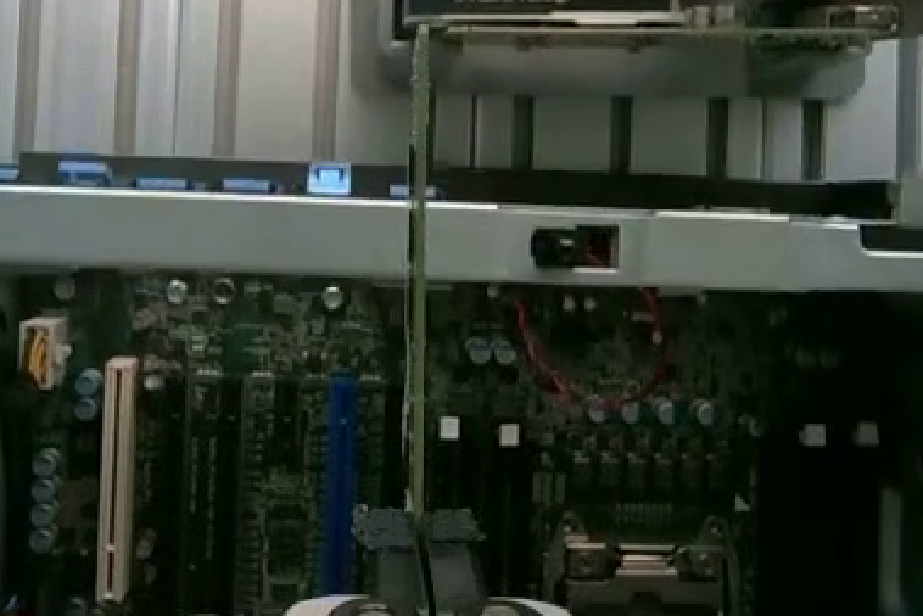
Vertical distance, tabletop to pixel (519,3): 2.7 in
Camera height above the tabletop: 14.5 in
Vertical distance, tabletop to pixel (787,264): 6.0 in
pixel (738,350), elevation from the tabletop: 0.0 in
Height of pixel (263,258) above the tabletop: 6.1 in
